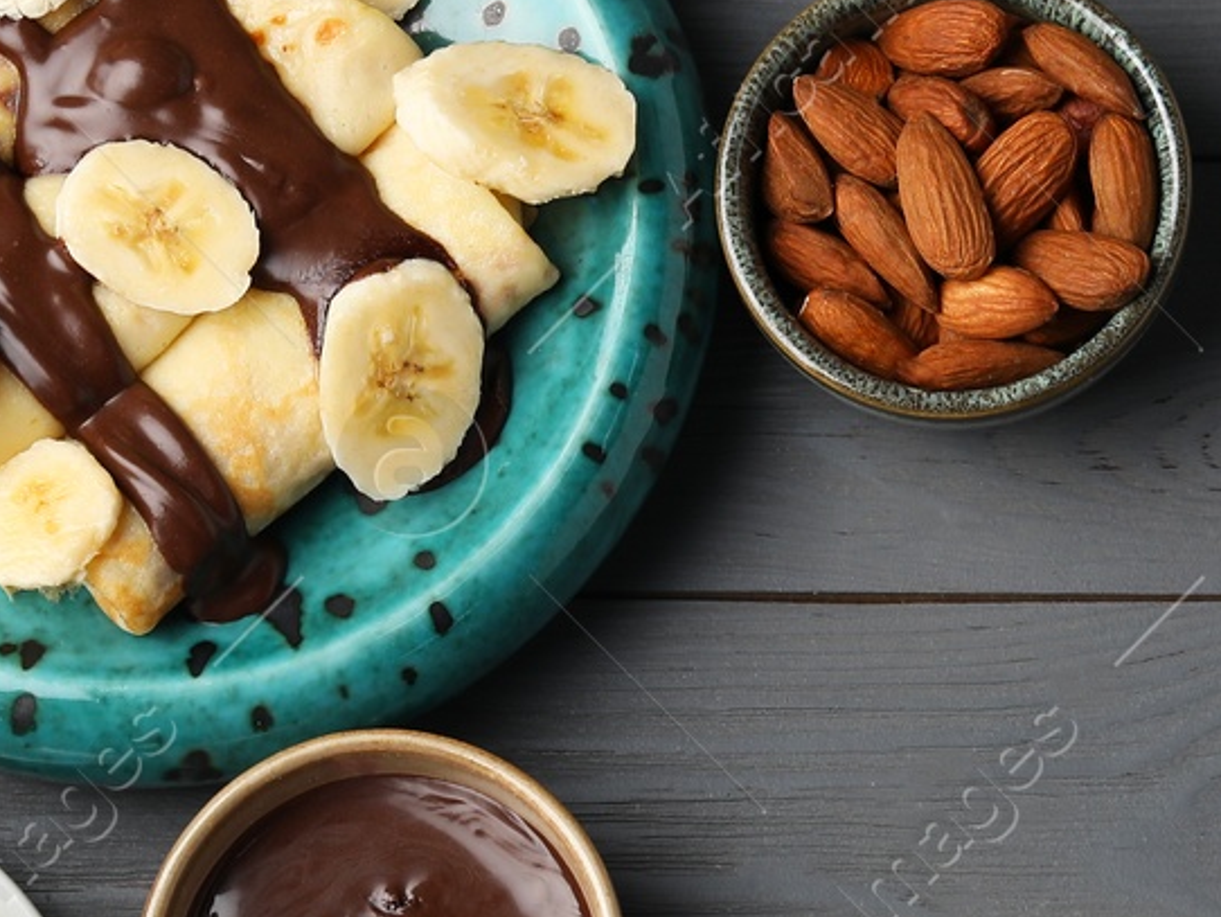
<question>Say the depth of the ceramic bowl of almonds at pixel (954, 188). [inches] Tell me briefly.</question>
<answer>Depth: 23 inches.</answer>
<question>Can you tell how far the green glazed bowl at pixel (345, 546) is from the camera in inches? Tell me briefly.</question>
<answer>It's roughly 24 inches from the lens.</answer>
